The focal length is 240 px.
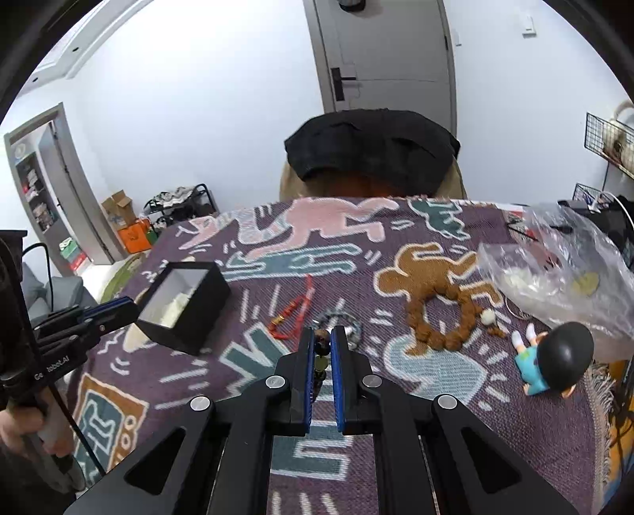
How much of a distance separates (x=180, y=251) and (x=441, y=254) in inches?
19.96

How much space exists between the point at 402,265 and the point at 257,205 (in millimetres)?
1738

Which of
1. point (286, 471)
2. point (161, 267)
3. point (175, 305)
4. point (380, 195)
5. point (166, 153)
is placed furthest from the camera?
point (166, 153)

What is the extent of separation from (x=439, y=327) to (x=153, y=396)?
0.359 meters

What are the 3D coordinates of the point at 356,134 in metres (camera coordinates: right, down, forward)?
(0.097, -0.375, 0.580)

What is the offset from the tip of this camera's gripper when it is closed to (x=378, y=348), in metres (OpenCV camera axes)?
(0.060, 0.044, 0.116)

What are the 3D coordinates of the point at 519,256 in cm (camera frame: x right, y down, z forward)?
(27.3, -2.3, 25.3)

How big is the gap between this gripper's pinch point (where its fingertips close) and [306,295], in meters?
0.192

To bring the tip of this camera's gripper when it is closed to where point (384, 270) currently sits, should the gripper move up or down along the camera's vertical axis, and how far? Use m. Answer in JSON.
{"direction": "up", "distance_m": 0.039}

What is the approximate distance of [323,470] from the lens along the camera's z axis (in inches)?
6.30

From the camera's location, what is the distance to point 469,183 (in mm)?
1273

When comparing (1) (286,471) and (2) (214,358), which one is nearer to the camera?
(1) (286,471)

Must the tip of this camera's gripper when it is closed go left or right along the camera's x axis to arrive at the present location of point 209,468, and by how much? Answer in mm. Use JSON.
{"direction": "left", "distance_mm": 32}

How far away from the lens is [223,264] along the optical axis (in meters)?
0.404

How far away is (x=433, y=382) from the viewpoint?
204 millimetres

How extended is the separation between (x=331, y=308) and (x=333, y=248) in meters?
0.120

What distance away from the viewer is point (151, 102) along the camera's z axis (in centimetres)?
121.0

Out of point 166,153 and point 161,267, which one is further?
point 166,153

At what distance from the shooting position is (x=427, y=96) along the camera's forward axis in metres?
1.162

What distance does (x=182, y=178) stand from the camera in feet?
5.593

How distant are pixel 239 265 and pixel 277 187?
151.5 centimetres

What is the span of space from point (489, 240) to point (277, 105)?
1545 millimetres

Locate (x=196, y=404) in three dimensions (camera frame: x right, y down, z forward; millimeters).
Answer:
(-39, 41, 61)

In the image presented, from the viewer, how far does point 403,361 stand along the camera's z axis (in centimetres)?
22.8

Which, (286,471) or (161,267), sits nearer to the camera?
(286,471)

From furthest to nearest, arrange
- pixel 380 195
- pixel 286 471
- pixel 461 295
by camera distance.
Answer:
1. pixel 380 195
2. pixel 461 295
3. pixel 286 471

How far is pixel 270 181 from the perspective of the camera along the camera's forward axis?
5.634 ft
